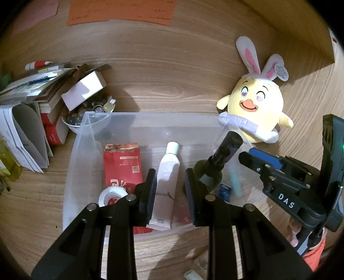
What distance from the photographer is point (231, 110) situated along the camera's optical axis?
12.12 inches

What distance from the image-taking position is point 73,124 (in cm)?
17.1

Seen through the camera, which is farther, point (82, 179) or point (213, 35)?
point (213, 35)

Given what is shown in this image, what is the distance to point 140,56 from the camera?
222 mm

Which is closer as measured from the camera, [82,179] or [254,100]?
[82,179]

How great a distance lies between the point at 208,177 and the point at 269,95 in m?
0.243

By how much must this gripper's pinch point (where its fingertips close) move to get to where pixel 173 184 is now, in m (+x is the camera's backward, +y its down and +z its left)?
(-0.054, 0.031, -0.003)

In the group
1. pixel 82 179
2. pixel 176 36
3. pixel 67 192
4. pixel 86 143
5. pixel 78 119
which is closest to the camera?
pixel 67 192

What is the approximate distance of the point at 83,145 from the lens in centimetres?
13.6

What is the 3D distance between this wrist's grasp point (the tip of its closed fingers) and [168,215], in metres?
0.069

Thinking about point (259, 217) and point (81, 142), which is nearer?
point (259, 217)

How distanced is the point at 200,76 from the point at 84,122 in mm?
273

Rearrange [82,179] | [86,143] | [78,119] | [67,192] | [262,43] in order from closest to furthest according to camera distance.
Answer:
[67,192]
[82,179]
[86,143]
[78,119]
[262,43]

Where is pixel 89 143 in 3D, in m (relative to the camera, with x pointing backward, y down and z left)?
(-0.160, 0.006, 0.116)

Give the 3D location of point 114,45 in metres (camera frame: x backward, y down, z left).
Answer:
(-0.187, -0.179, 0.108)

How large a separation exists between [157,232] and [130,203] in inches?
4.20

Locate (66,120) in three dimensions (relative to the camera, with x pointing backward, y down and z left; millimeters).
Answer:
(-172, -32, 182)

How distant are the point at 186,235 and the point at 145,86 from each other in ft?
0.953

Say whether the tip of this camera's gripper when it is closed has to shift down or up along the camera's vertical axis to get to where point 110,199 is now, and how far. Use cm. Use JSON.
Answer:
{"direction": "down", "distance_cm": 3.7}

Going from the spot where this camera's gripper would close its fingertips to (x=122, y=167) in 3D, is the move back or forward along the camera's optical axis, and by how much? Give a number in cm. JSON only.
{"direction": "forward", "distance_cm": 4.1}

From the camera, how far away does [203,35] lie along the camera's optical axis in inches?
8.55

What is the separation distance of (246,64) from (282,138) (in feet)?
0.754

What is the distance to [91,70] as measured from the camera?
16.5 centimetres

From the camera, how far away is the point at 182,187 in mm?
197

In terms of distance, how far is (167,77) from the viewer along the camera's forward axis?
0.902ft

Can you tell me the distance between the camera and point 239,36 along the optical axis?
0.735ft

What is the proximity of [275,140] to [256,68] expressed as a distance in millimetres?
189
